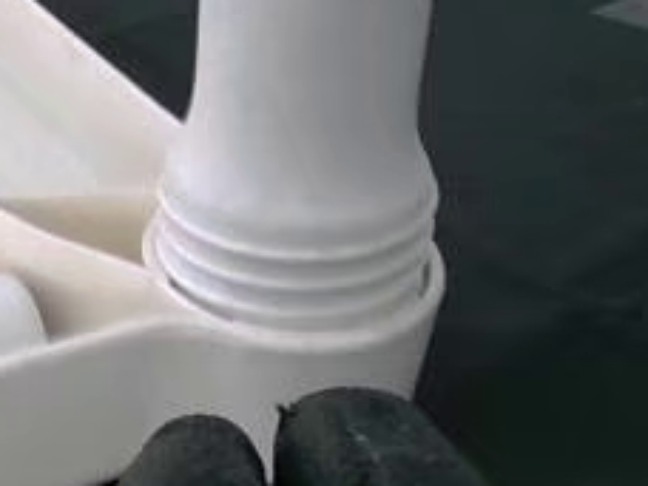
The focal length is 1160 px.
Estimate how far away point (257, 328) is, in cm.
20.4
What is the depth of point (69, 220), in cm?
23.0
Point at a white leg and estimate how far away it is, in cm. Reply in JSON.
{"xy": [297, 189], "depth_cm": 19.6}
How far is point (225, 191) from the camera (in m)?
0.198
